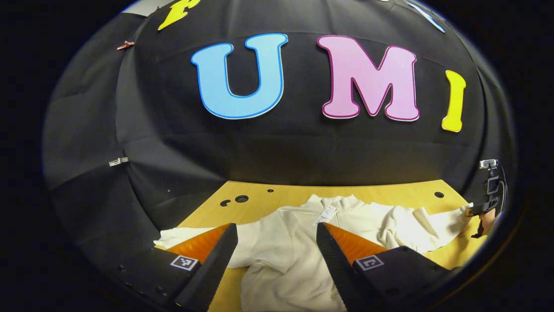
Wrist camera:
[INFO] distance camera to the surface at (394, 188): 548 mm
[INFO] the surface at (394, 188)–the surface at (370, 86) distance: 499 mm
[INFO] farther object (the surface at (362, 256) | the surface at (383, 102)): the surface at (383, 102)
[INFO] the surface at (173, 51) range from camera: 405 mm
